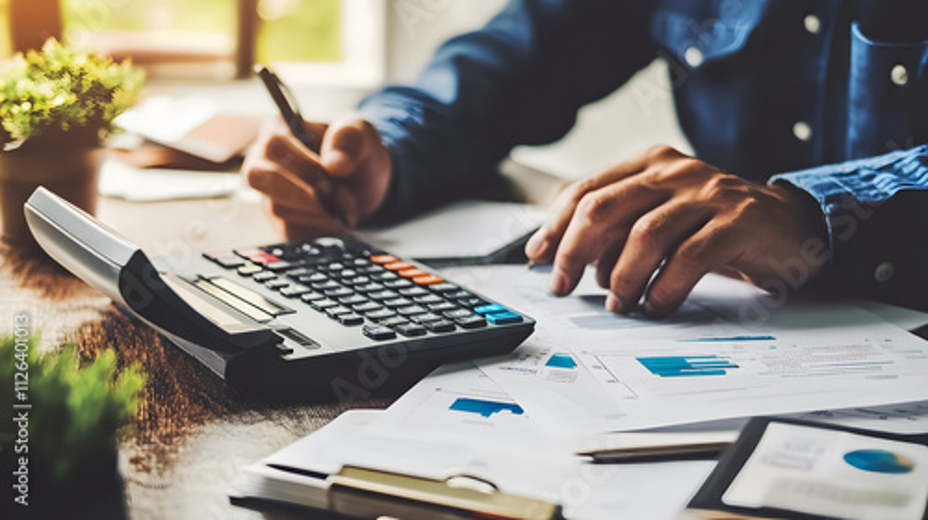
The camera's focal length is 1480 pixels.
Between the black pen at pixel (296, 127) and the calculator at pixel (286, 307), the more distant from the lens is the black pen.
